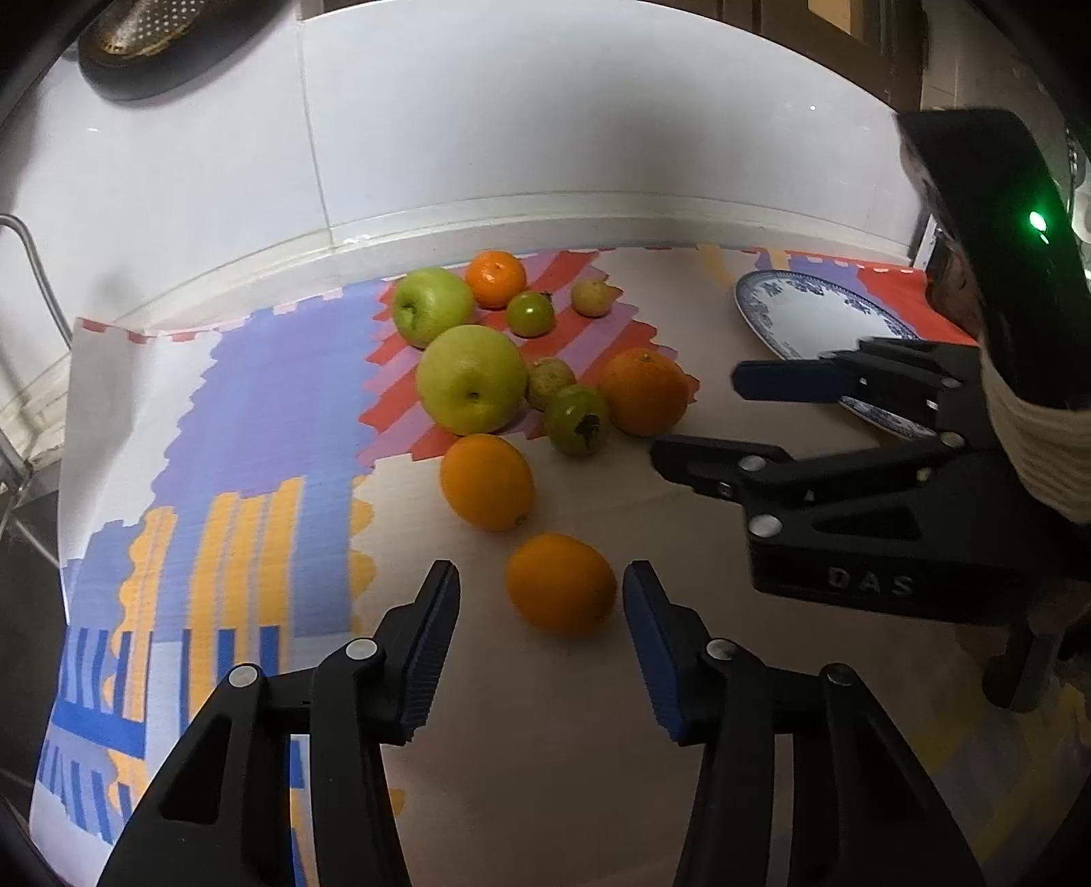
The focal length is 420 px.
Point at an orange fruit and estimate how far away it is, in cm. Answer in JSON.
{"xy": [486, 482], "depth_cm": 14.4}
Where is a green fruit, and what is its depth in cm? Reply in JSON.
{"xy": [577, 414], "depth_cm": 16.8}
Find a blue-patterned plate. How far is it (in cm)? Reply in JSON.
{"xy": [801, 315], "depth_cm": 27.5}
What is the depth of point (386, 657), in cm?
7.4
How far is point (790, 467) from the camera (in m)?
0.10
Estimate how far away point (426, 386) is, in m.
0.17
